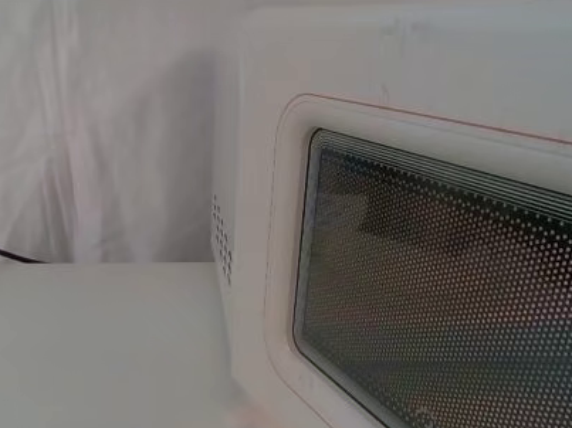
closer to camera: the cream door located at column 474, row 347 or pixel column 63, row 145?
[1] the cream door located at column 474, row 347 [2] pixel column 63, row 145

1

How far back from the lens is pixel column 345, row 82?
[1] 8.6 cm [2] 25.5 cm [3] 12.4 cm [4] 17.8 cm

2

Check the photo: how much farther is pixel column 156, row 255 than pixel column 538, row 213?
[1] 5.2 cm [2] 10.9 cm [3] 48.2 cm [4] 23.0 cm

3

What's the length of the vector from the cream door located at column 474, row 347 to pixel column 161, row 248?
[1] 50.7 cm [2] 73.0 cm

1

